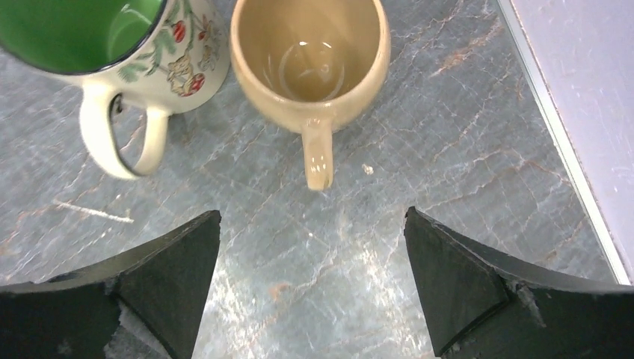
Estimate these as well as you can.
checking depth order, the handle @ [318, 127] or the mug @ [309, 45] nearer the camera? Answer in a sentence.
Comparing the handle @ [318, 127] and the mug @ [309, 45], the smaller distance from the camera belongs to the handle.
